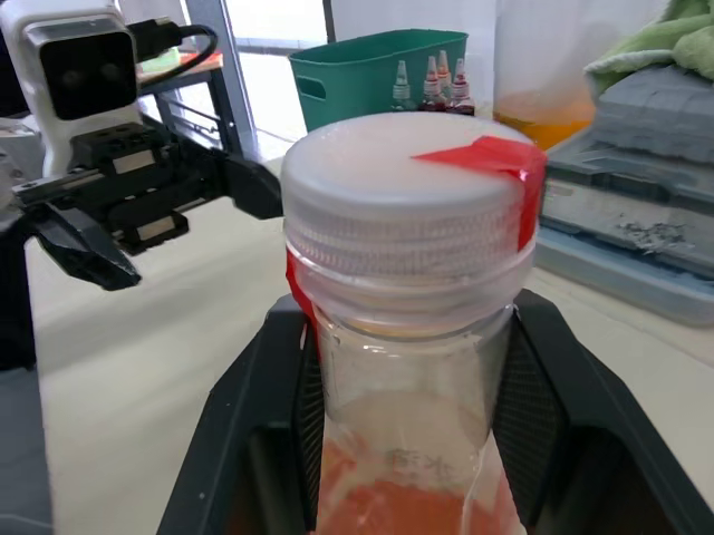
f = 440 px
Query: To pick up the white cap @ x=399, y=239, how wide is it across, in mm? A rough figure will do. Number only.
Result: 33
Query: Let me know the depth of the bottle @ x=403, y=103. [mm] A rough figure will do. Number only.
Result: 584
Query: How far does the bottle @ x=403, y=103 sit from the white cap @ x=399, y=239, in mm? A rough figure will do. Number only.
Result: 571
